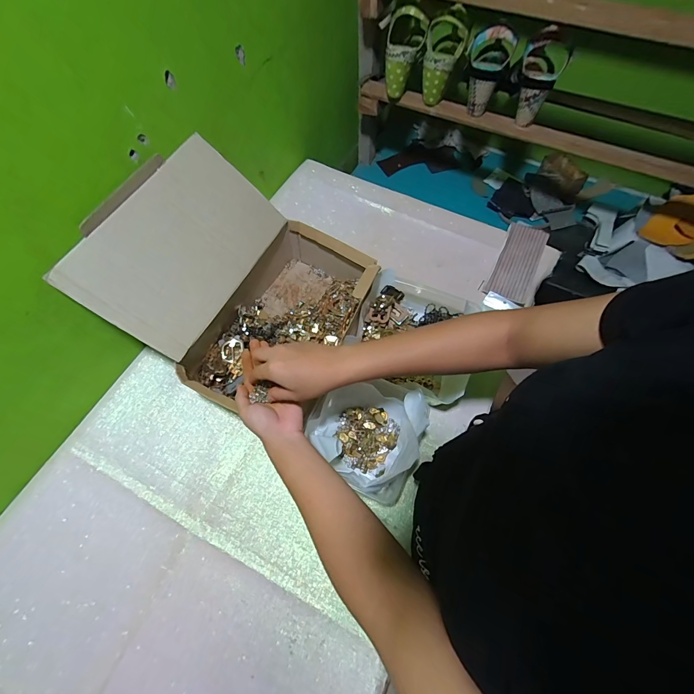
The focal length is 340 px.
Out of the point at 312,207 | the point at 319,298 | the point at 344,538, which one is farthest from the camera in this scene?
the point at 312,207

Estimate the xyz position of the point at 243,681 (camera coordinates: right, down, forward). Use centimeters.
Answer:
(-13.3, 43.0, 43.8)

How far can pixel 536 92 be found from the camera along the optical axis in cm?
65.4

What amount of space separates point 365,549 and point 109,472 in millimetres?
461

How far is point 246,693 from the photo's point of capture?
434mm

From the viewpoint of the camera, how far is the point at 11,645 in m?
0.462

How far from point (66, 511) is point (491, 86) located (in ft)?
3.471

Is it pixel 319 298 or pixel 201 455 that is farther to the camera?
pixel 319 298

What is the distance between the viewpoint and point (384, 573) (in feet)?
0.991

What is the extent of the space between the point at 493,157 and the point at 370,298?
0.771 metres

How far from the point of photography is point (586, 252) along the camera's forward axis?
33.36 inches

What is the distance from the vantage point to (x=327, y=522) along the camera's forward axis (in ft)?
1.124

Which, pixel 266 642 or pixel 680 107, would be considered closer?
pixel 266 642

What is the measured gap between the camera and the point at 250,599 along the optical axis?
0.475 m

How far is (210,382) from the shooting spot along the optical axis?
23.38 inches

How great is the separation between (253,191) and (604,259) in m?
0.834

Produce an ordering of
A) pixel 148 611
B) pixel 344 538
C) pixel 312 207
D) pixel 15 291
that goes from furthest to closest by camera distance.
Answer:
pixel 312 207
pixel 148 611
pixel 15 291
pixel 344 538

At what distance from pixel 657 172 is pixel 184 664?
114.6 centimetres

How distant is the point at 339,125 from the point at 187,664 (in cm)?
121.5

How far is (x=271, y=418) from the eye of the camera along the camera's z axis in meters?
0.430

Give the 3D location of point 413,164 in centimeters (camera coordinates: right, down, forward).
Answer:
(20.5, -55.9, 104.3)

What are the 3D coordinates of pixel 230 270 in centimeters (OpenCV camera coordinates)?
(-19.7, -13.0, 57.5)

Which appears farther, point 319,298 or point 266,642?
point 319,298
